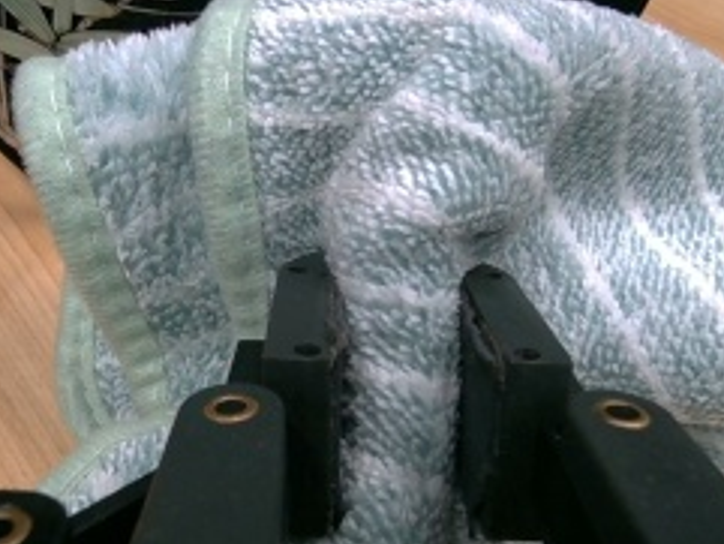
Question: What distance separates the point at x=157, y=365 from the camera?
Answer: That's 0.096m.

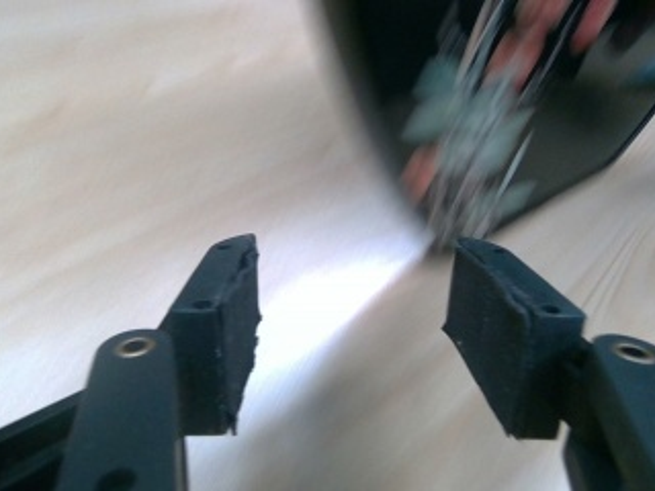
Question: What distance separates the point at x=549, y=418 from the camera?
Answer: That's 0.073m.

